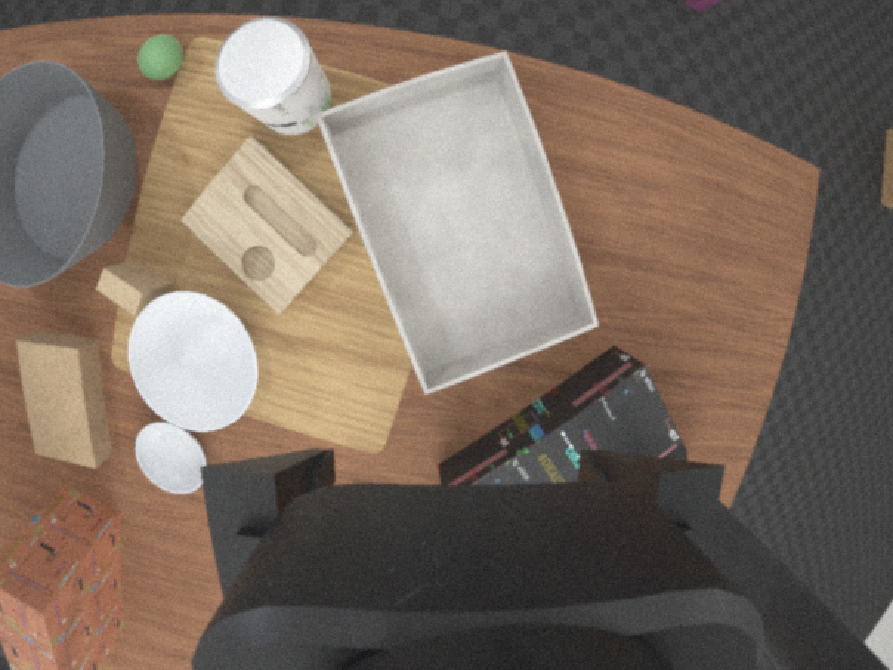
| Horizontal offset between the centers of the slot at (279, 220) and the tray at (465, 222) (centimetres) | 15.6cm |
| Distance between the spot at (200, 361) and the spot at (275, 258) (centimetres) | 13.0cm |
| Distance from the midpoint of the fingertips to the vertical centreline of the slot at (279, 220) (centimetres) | 14.8cm |
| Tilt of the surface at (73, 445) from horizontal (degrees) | 0 degrees |
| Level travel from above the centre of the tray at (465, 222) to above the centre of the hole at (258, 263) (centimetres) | 17.9cm |
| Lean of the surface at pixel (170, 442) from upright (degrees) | 90 degrees |
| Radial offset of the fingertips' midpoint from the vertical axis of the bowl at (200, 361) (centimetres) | 20.3cm |
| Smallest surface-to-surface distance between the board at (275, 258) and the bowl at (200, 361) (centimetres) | 2.8cm |
